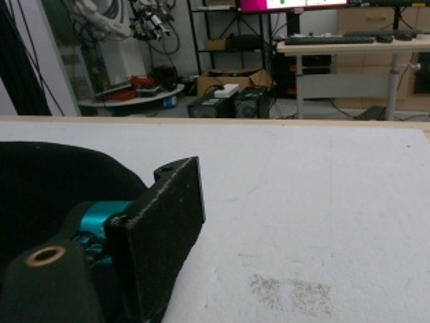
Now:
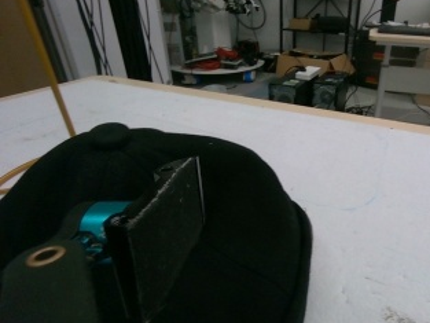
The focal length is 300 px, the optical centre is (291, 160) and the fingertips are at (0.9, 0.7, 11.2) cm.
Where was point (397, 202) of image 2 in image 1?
[278, 186]
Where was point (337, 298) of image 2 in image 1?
[208, 278]
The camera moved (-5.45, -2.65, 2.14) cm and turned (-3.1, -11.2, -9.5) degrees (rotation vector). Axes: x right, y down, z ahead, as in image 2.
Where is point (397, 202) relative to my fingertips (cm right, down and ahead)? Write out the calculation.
Match in image 1: (278, 186)
Lens distortion: small
Corrected for the turn = (278, 186) rotated by (3.1, 11.2, 9.5) degrees = (334, 172)
Disparity in x = 334 − 397 = -63 px
Pixels from centre = 334 − 291 = 43 px
Depth = (focal length × move right − pixels from centre × move ahead) ÷ disparity = (300 × (-5.45) − 43 × 2.14) ÷ (-63) = (-1635 − 92.02) ÷ (-63) = -1727.02 ÷ (-63) = 27.4 cm
Right of the camera = (x − centre x) × depth ÷ focal length = (397 − 291) × 27.4 ÷ 300 = 9.7 cm
Down from the camera = (y − centre y) × depth ÷ focal length = (202 − 160) × 27.4 ÷ 300 = 3.8 cm
Offset = (right, down, depth) − fingertips = (9.7, 3.8, 27.4) − (0.9, 0.7, 11.2) = (8.8, 3.1, 16.2) cm
Is that point where the fingertips would close? no
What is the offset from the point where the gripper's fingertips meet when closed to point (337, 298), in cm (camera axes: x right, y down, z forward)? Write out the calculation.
Match in image 1: (208, 278)
Lens distortion: small
Corrected for the turn = (208, 278) rotated by (3.1, 11.2, 9.5) degrees = (254, 246)
Disparity in x = 254 − 337 = -83 px
Pixels from centre = 254 − 291 = -37 px
Depth = (focal length × move right − pixels from centre × move ahead) ÷ disparity = (300 × (-5.45) − (-37) × 2.14) ÷ (-83) = (-1635 − (-79.18)) ÷ (-83) = -1555.82 ÷ (-83) = 18.7 cm
Right of the camera ≈ 2.9 cm
Down from the camera ≈ 8.8 cm
Offset = (right, down, depth) − fingertips = (2.9, 8.8, 18.7) − (0.9, 0.7, 11.2) = (2.0, 8.1, 7.5) cm
Is that point where the fingertips would close? no
